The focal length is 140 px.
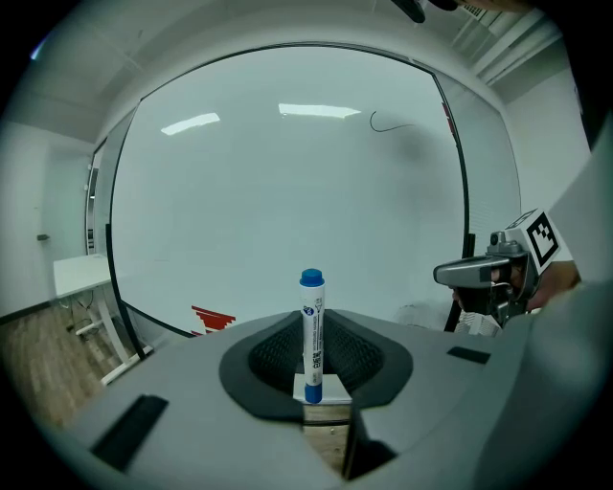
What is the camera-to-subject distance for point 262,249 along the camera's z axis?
0.905ft

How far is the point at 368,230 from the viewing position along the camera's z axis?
0.270 metres

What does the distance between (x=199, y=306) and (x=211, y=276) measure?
0.098 m

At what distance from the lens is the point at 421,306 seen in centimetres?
28.3

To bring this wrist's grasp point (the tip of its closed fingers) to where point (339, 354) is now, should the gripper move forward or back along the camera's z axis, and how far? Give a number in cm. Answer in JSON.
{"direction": "back", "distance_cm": 3.2}

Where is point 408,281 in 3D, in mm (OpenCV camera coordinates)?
(224, 85, 278)

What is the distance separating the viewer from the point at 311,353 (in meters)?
0.102

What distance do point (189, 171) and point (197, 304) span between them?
32.1 cm

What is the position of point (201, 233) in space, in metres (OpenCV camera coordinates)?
(-0.231, -0.023, 0.275)

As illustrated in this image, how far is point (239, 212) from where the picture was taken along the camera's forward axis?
270 mm

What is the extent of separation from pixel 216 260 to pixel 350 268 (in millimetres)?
278

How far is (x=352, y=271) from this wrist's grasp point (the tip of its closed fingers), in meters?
0.187

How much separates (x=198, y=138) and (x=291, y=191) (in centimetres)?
28.2

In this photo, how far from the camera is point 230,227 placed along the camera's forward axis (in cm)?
27.3

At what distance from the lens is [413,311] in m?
0.284

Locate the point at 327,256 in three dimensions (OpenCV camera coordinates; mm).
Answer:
(38, 26, 275)

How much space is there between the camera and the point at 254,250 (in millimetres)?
276

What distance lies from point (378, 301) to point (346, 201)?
223mm

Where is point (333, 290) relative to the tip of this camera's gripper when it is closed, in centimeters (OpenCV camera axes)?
(4.5, 4.1, 17.1)

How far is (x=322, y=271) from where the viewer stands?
278 mm

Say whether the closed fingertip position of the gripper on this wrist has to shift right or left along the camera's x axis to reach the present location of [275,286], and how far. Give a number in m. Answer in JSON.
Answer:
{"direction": "left", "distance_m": 0.073}

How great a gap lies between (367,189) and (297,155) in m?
0.153
